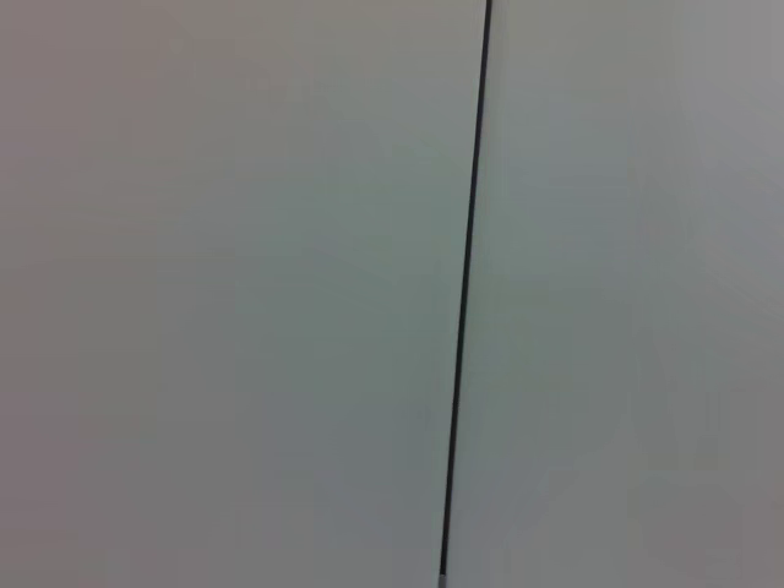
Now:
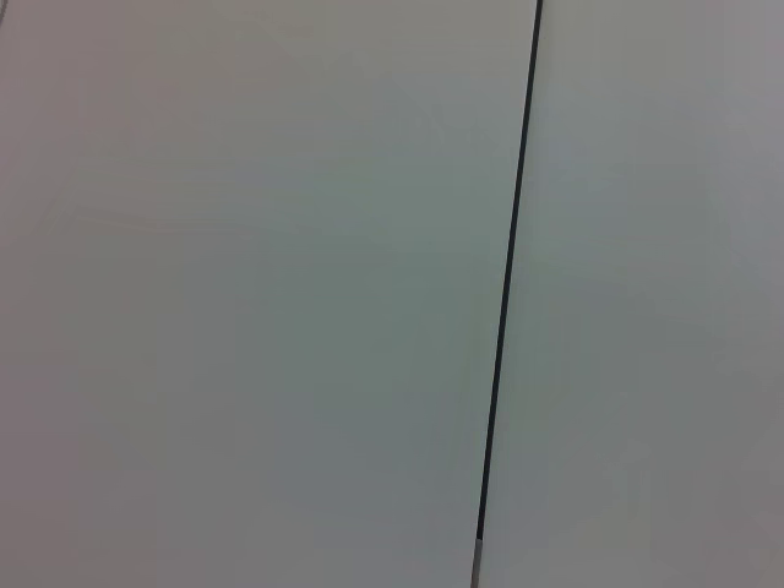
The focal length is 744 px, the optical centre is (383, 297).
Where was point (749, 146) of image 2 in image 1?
[722, 137]
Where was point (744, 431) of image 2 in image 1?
[727, 444]
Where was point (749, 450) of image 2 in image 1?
[733, 464]
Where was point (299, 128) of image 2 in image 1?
[235, 120]
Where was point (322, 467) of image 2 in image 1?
[269, 501]
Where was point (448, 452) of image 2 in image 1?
[410, 478]
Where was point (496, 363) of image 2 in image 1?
[460, 377]
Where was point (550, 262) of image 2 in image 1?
[516, 265]
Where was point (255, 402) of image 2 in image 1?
[190, 430]
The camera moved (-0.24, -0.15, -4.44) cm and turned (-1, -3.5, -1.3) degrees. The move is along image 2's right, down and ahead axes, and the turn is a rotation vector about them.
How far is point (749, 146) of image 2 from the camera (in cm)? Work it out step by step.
Same point in image 1: (722, 137)
Lens distortion: small
With the camera's turn undone = (722, 137) rotated by (1, 3.5, 1.3) degrees = (784, 127)
Parallax in x = 784 - 749 = 35 px
Pixels from centre = 784 - 383 = 401 px
Depth = (focal length * move right - pixels from centre * move ahead) / parallax = (744 * (-0.24) - 401 * (-4.44)) / 35 = (-178.56 - (-1780.44)) / 35 = 1601.88 / 35 = 45.8 cm
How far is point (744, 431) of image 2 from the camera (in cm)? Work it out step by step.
Same point in image 1: (727, 444)
Lens distortion: small
With the camera's turn undone = (727, 444) rotated by (1, 3.5, 1.3) degrees = (779, 443)
Parallax in x = 779 - 744 = 35 px
Pixels from centre = 779 - 383 = 396 px
Depth = (focal length * move right - pixels from centre * move ahead) / parallax = (744 * (-0.24) - 396 * (-4.44)) / 35 = (-178.56 - (-1758.24)) / 35 = 1579.68 / 35 = 45.1 cm
